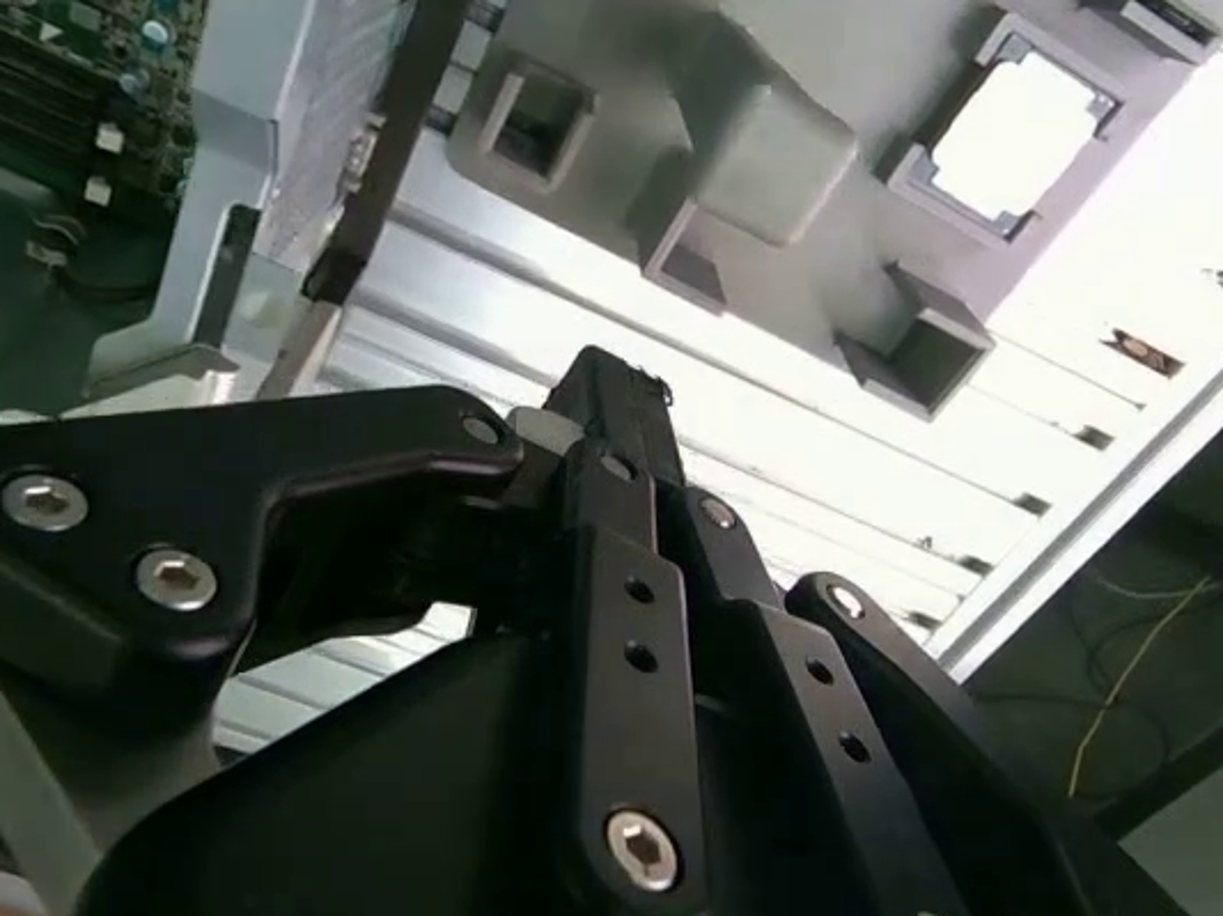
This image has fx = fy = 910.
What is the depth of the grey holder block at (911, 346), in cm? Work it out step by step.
Physical span ~ 4.6 cm
Edge pixels: (877, 394), (950, 294)
Span in pixels = sqrt((950 - 877)**2 + (394 - 294)**2) = 124 px
Depth = focal length * physical span / span in pixels = 910 * 4.6 / 124 = 33.8 cm
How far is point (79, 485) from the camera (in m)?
0.075
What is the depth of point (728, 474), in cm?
40.7
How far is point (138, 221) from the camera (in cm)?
33.8
